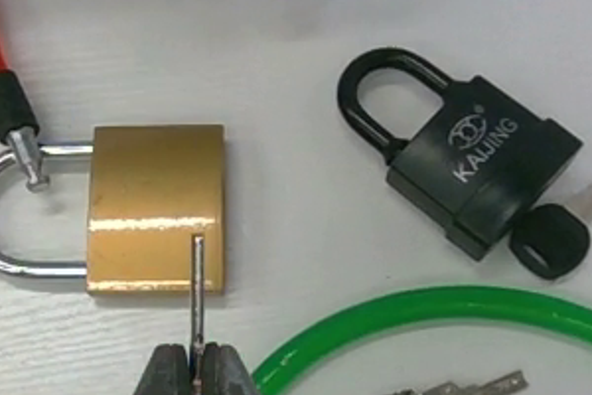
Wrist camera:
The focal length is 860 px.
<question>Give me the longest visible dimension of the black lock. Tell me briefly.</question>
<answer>Roughly 8.8 cm at its longest.</answer>
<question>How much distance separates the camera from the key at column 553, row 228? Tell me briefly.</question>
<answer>That's 31.7 cm.</answer>
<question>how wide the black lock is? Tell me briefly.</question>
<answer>Somewhere near 5.3 cm.</answer>
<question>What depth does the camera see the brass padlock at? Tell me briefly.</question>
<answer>That's 31.9 cm.</answer>
